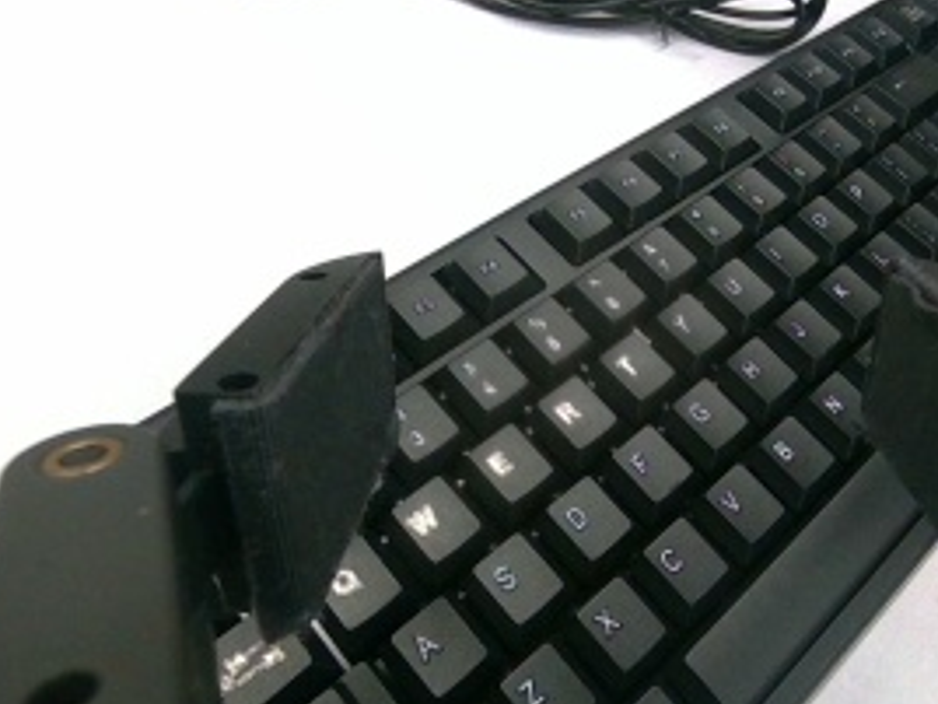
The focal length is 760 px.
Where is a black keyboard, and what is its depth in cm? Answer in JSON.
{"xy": [635, 551], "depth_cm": 15.7}
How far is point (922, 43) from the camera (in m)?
0.262
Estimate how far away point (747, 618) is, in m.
0.150
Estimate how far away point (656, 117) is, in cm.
25.0
